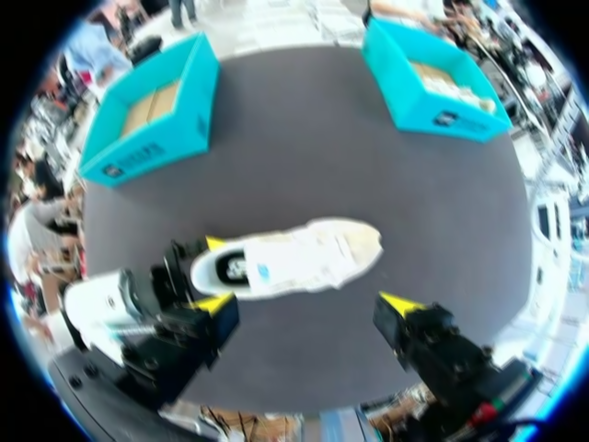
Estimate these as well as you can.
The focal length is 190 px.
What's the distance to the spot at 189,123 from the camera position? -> Approx. 25.8 centimetres.
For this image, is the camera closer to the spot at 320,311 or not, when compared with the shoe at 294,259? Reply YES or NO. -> NO.
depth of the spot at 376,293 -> Approx. 33.5 centimetres.
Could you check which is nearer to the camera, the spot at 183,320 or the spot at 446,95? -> The spot at 183,320.
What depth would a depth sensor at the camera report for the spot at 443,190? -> Approx. 35.4 centimetres.
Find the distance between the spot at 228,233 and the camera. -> Approx. 33.5 centimetres.
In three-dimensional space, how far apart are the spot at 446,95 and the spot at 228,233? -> Approx. 48.4 centimetres.
